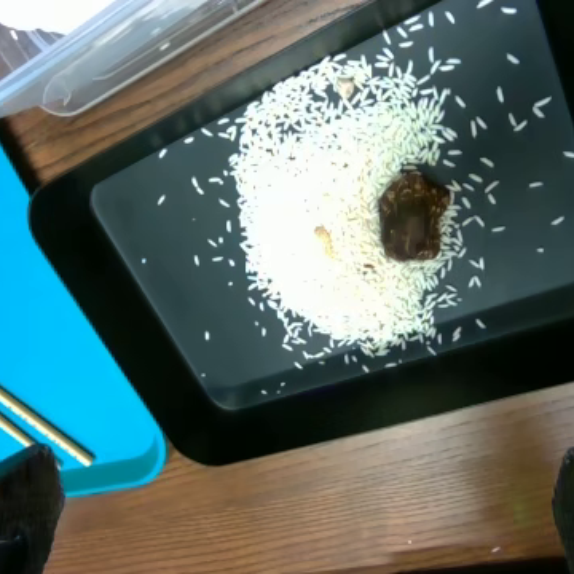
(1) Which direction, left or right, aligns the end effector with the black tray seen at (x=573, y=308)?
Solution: right
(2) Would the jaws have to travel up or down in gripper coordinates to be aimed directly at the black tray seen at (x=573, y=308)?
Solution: down
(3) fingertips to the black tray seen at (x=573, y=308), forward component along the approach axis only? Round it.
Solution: 7 in
